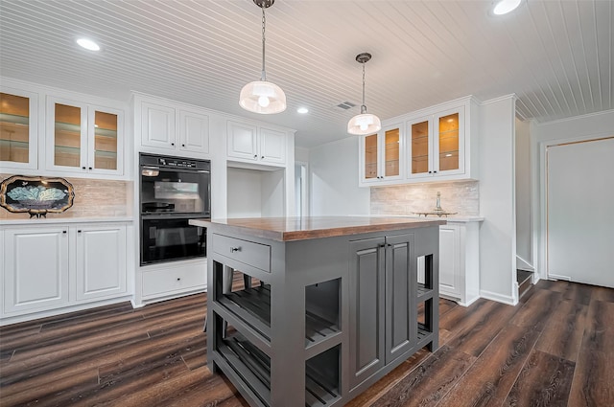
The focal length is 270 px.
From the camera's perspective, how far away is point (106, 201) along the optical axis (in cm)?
335

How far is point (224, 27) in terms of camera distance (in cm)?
195

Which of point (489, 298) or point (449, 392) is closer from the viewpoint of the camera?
point (449, 392)

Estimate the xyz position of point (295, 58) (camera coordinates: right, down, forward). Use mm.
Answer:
(-106, -1283, 2373)

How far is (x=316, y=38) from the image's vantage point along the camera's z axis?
208cm

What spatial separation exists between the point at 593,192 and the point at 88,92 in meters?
6.45

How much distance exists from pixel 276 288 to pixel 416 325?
124cm

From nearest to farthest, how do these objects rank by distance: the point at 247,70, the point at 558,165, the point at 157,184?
1. the point at 247,70
2. the point at 157,184
3. the point at 558,165

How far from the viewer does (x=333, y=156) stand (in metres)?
5.47

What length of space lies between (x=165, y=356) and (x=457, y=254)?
3.04m

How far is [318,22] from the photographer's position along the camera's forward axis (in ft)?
6.25

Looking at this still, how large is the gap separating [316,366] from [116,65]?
298 cm

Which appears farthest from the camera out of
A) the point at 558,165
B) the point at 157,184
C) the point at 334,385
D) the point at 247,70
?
the point at 558,165

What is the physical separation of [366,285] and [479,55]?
7.28 ft

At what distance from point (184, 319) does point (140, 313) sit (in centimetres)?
54

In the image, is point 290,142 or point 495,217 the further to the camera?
point 290,142

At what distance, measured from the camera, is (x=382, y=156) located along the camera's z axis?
409cm

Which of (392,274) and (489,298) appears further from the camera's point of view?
(489,298)

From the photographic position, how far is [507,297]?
10.1ft

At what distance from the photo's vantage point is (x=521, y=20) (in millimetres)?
1862

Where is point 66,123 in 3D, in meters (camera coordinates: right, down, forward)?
(-2.64, -0.89, 2.95)

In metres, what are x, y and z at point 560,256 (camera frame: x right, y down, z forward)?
(3.71, 0.77, 3.92)

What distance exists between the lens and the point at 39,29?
193 cm
